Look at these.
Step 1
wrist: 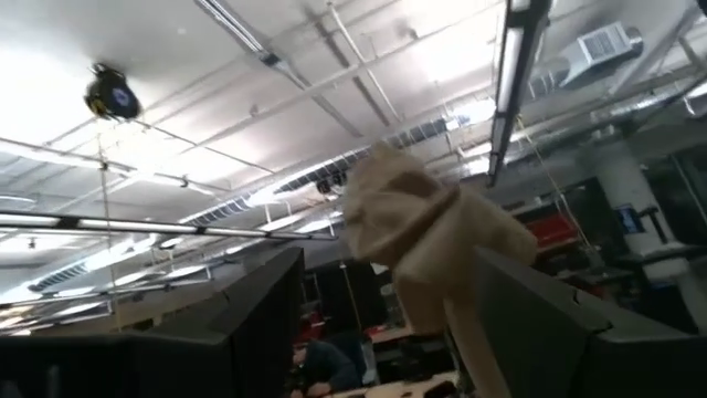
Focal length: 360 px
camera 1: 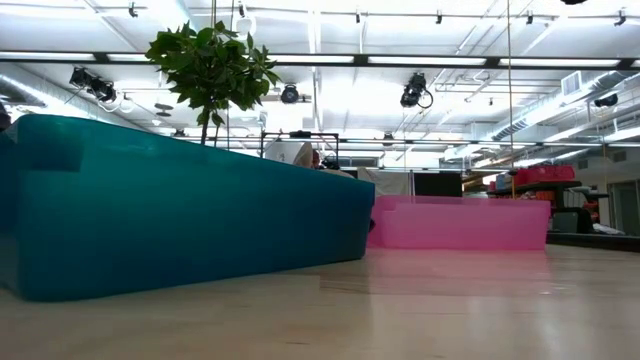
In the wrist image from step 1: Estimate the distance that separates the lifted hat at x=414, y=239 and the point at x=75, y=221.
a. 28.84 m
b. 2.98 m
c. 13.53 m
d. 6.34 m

b

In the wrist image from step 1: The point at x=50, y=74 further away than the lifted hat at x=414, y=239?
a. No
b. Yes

b

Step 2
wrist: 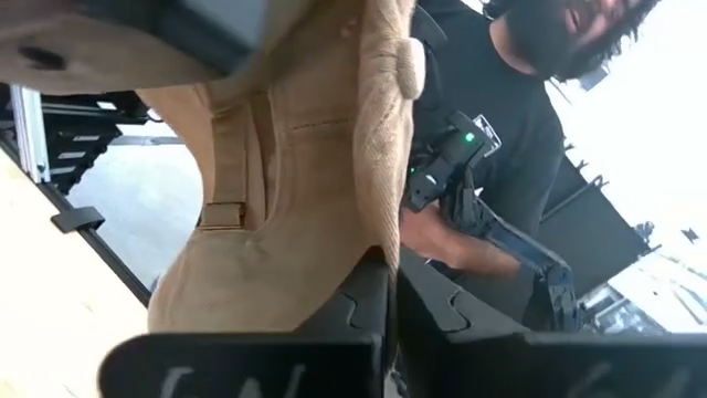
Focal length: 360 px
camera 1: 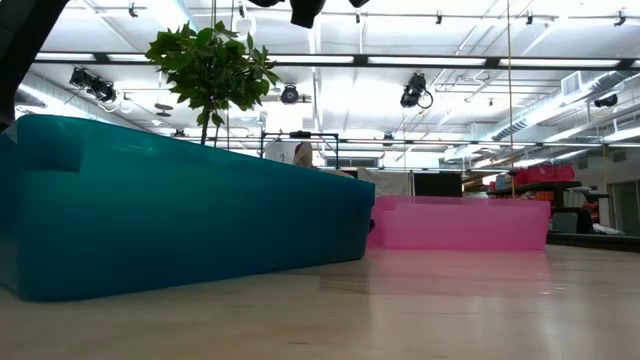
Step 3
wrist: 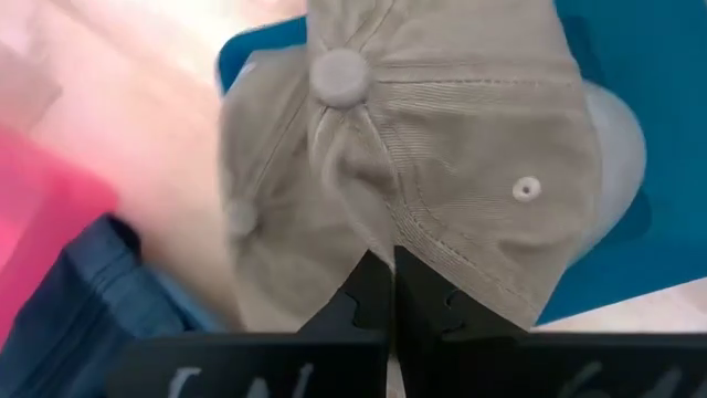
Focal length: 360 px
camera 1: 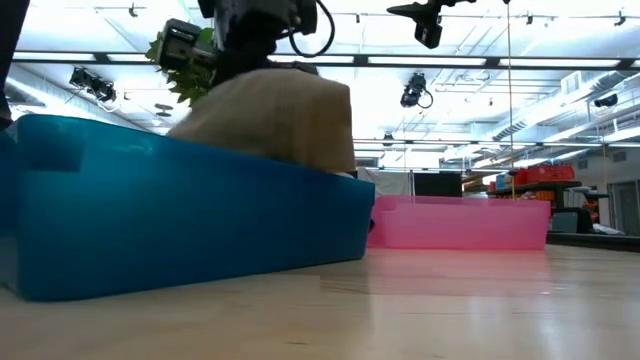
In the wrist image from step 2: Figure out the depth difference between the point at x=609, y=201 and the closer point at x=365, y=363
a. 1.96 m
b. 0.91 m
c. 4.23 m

a

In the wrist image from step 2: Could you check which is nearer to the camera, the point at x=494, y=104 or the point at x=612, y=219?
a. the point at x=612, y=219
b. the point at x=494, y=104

b

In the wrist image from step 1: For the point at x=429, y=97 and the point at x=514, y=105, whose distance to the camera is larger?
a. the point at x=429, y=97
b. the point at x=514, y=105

a

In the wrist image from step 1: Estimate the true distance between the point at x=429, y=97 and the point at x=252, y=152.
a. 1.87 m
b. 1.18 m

a

